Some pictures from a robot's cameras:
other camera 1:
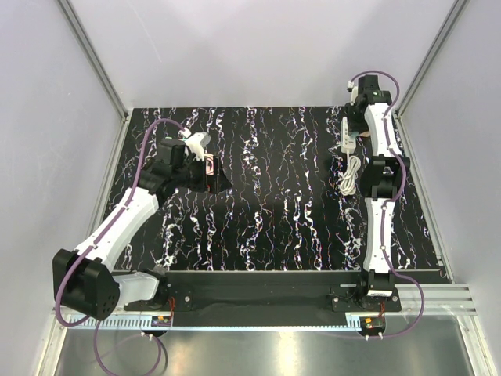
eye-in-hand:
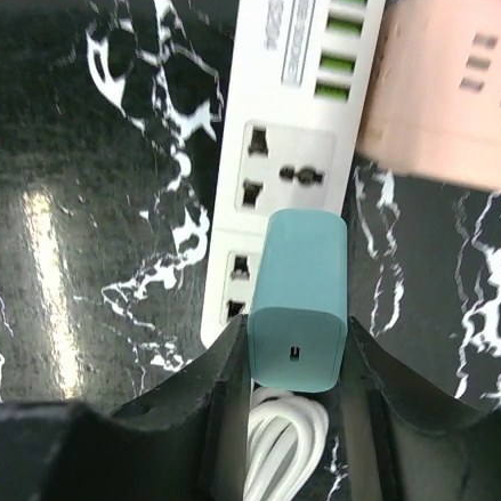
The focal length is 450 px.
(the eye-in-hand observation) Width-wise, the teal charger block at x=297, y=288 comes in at 1.0 inches.
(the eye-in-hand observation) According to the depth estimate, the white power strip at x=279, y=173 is 6.5 inches from the camera.
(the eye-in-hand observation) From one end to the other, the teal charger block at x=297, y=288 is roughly 2.2 inches.
